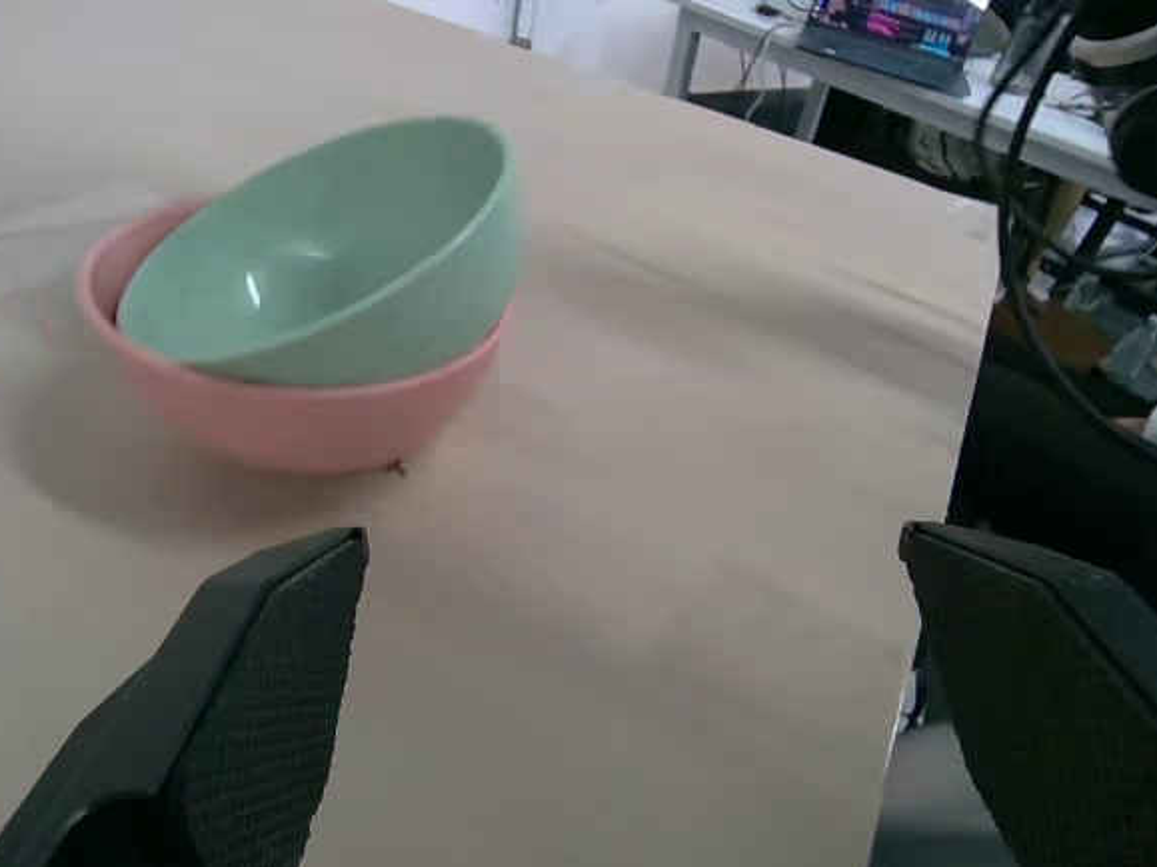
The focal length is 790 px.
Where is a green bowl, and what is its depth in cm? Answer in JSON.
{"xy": [360, 264], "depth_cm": 29.7}
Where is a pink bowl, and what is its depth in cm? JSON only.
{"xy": [272, 428], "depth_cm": 22.1}
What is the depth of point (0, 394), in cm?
26.5
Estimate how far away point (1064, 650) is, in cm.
7.2
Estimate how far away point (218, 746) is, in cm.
6.2
